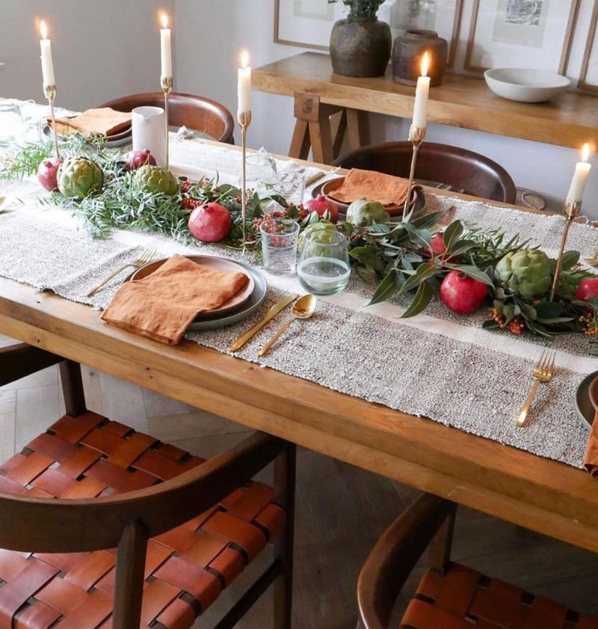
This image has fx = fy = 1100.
Which object has the greater depth, the gold fork at (539, 378) or the surface at (594, 31)?
the surface at (594, 31)
What's the length of the vector from the charger plate at (232, 305) to the folded napkin at (170, 298)? A rough figure will do.
13 cm
Q: distance between the white bowl at (525, 84) and the gold fork at (539, 378)? A rough figure will do.
243 cm
Of the two, the surface at (504, 378) and the white bowl, which one is farther back?
the white bowl
Which one is less deep in the scene, the surface at (159, 502) or the charger plate at (232, 305)?
the surface at (159, 502)
Tell me how far into the scene the folded napkin at (170, 298) sits, measured from the camera. A rough figure will do.
222 cm
